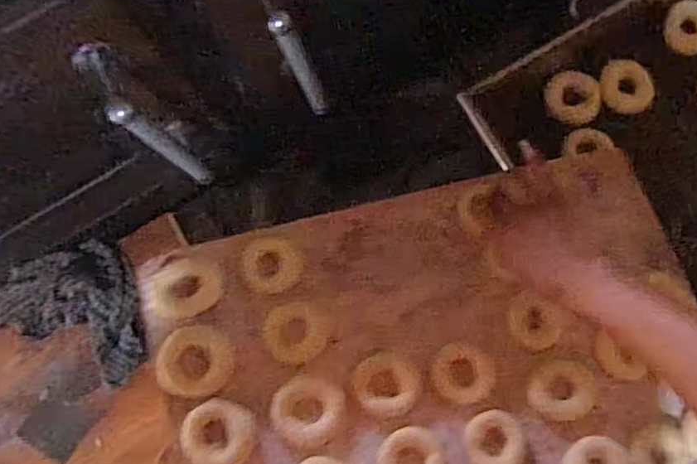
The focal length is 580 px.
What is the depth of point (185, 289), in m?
0.613
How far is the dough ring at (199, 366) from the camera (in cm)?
59.5
